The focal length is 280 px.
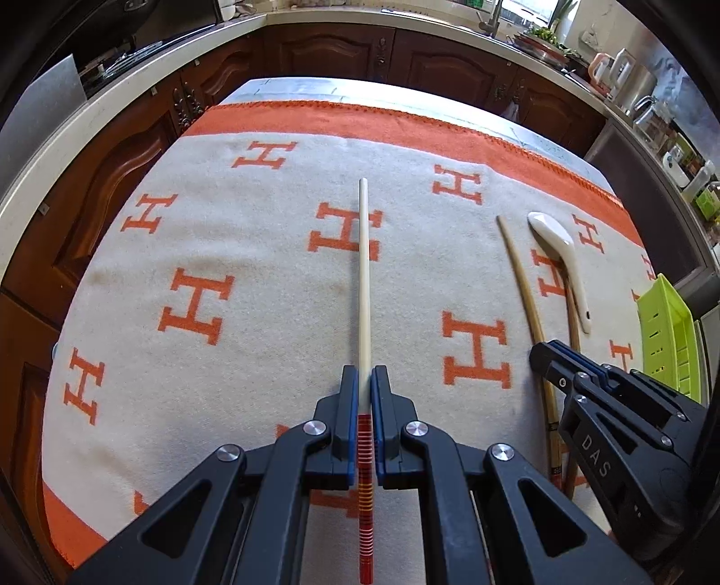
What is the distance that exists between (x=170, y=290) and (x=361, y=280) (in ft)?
0.407

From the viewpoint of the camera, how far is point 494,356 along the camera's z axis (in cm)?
15.2

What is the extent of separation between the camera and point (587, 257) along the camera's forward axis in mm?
205

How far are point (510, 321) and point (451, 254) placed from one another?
0.061 metres

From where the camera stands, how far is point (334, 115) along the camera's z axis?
250 mm

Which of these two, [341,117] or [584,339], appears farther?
[341,117]

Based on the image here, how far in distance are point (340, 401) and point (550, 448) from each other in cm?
14.5

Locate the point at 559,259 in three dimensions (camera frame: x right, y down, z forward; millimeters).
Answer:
(177, -40, 195)

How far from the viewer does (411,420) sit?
0.087 m

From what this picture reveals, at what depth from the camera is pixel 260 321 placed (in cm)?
14.8

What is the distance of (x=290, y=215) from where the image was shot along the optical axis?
0.596ft

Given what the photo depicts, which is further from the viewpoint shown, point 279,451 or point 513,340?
point 513,340

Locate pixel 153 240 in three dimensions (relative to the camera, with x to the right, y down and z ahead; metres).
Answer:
(-0.157, -0.050, 0.164)

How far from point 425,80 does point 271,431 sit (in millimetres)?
868

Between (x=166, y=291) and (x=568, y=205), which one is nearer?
(x=166, y=291)

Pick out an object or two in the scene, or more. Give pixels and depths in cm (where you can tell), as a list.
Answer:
- white ceramic soup spoon (563, 257): 18.2 cm
- lime-green slotted plastic tray (666, 333)
- brown wooden chopstick (522, 288): 17.5 cm

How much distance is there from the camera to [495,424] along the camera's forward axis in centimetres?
13.5

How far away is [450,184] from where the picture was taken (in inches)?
8.43
